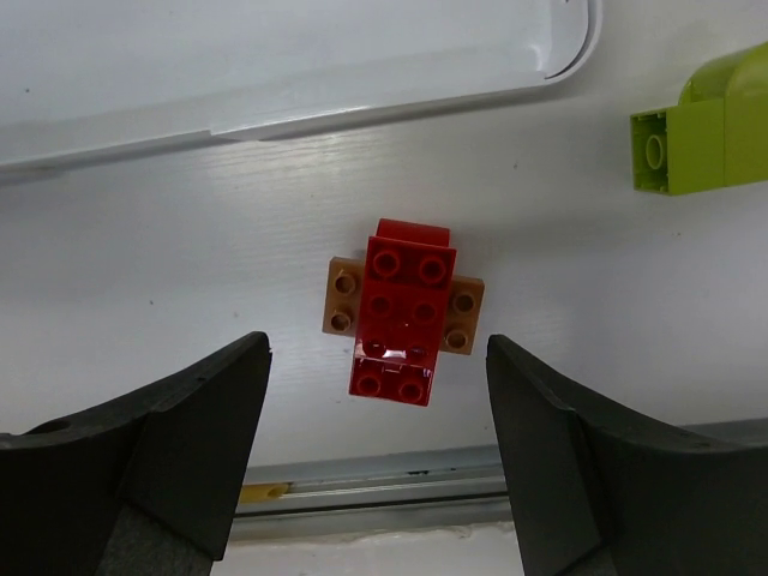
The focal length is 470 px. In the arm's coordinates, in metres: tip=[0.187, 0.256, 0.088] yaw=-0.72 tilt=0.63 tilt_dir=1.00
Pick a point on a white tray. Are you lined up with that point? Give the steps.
White tray: at (360, 114)
Where the gripper would land if lowered straight down: (388, 315)
Offset right in the picture ≈ -0.016 m
Offset up in the picture ≈ 0.075 m
Picture right, in the arm's axes = (cos(yaw), sin(yaw)) = (cos(-0.72), sin(-0.72)) = (0.752, -0.659)
Picture up, in the arm's axes = (-sin(yaw), cos(yaw)) = (0.659, 0.752)
Move = offset right × picture right + offset up × picture up = -0.016 × (0.752, -0.659) + 0.075 × (0.659, 0.752) = (0.037, 0.067) m
Target = tip + move = (0.187, 0.256) + (0.037, 0.067) = (0.224, 0.323) m
Distance to move = √(0.037² + 0.067²) = 0.077 m
Lined up (within 0.02 m)? 0.077 ≥ 0.02, so no
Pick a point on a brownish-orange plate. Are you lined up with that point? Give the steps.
Brownish-orange plate: at (343, 300)
Where the gripper would land if lowered straight down: (388, 315)
Offset right in the picture ≈ -0.020 m
Offset up in the picture ≈ 0.001 m
Picture right, in the arm's axes = (cos(yaw), sin(yaw)) = (cos(-0.72), sin(-0.72)) = (0.752, -0.659)
Picture up, in the arm's axes = (-sin(yaw), cos(yaw)) = (0.659, 0.752)
Move = offset right × picture right + offset up × picture up = -0.020 × (0.752, -0.659) + 0.001 × (0.659, 0.752) = (-0.014, 0.014) m
Target = tip + move = (0.187, 0.256) + (-0.014, 0.014) = (0.173, 0.270) m
Distance to move = √((-0.014)² + 0.014²) = 0.01980 m
Lined up (within 0.02 m)? 0.01980 < 0.02, so yes
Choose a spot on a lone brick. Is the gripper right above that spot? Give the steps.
Lone brick: at (703, 126)
Where the gripper would land if lowered straight down: (388, 315)
Offset right in the picture ≈ 0.111 m
Offset up in the picture ≈ 0.069 m
Picture right, in the arm's axes = (cos(yaw), sin(yaw)) = (cos(-0.72), sin(-0.72)) = (0.752, -0.659)
Picture up, in the arm's axes = (-sin(yaw), cos(yaw)) = (0.659, 0.752)
Move = offset right × picture right + offset up × picture up = 0.111 × (0.752, -0.659) + 0.069 × (0.659, 0.752) = (0.129, -0.021) m
Target = tip + move = (0.187, 0.256) + (0.129, -0.021) = (0.316, 0.235) m
Distance to move = √(0.129² + (-0.021)²) = 0.131 m
Lined up (within 0.02 m)? 0.131 ≥ 0.02, so no
